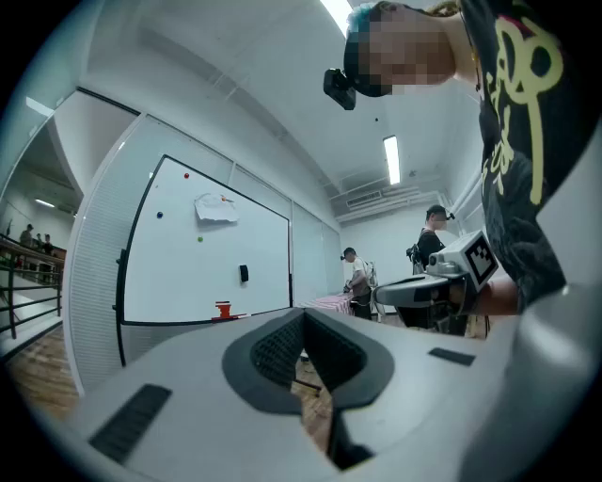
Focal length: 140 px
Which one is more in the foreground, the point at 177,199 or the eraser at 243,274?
It's the point at 177,199.
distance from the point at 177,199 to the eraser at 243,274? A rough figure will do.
About 0.6 meters, straight-line.
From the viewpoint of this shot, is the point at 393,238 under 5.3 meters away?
yes
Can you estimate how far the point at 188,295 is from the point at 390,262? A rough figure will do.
It comes to 4.0 meters.
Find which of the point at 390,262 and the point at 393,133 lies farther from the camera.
The point at 390,262, by depth.
